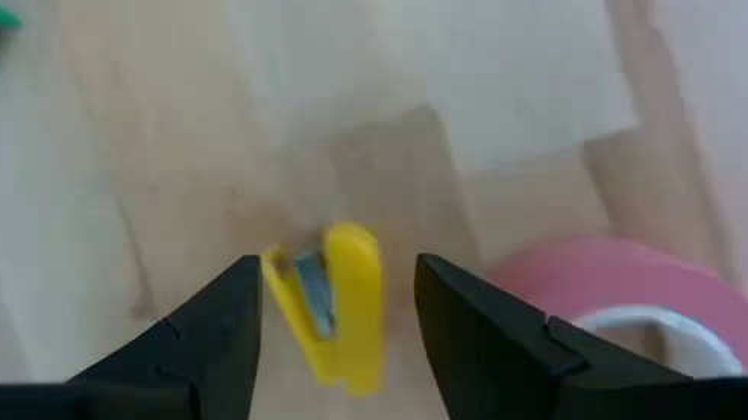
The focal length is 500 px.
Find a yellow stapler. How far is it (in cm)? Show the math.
Pixel: (323, 281)
Opposite edges: (316, 249), (370, 392)
Apparent span = sqrt((370 - 316)^2 + (392 - 249)^2) = 153 px
True span: about 3.7 cm
Distance = focal length * true span / apparent span = 500 * 3.7 / 153 = 12.1 cm
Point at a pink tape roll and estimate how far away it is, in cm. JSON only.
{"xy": [586, 278], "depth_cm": 10.6}
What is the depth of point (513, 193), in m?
0.12
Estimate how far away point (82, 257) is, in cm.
13.9
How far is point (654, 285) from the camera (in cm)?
10.2
